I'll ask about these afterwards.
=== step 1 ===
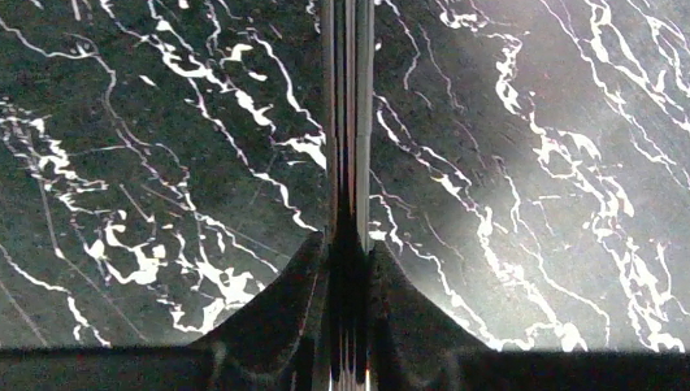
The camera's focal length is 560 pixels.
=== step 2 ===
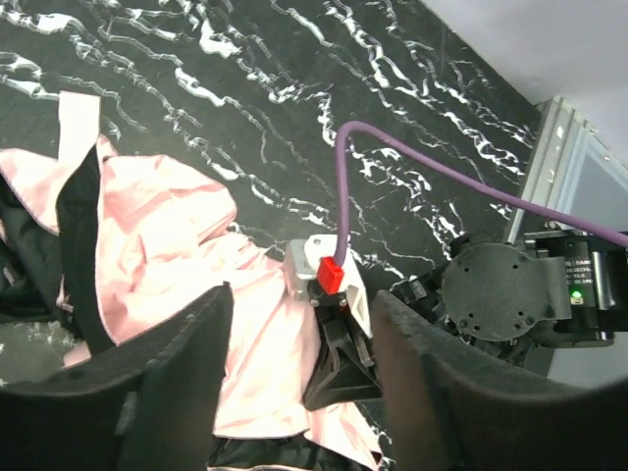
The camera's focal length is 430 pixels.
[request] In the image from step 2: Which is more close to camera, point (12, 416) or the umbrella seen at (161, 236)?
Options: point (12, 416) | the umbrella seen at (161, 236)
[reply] point (12, 416)
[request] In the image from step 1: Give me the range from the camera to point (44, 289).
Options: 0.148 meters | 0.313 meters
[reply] 0.313 meters
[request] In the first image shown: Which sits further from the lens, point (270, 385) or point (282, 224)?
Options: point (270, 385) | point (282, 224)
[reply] point (282, 224)
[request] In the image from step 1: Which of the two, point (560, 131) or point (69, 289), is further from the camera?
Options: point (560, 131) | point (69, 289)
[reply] point (560, 131)
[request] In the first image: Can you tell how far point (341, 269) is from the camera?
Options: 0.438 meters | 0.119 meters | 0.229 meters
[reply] 0.119 meters
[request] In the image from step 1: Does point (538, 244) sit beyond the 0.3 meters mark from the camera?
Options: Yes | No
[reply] Yes
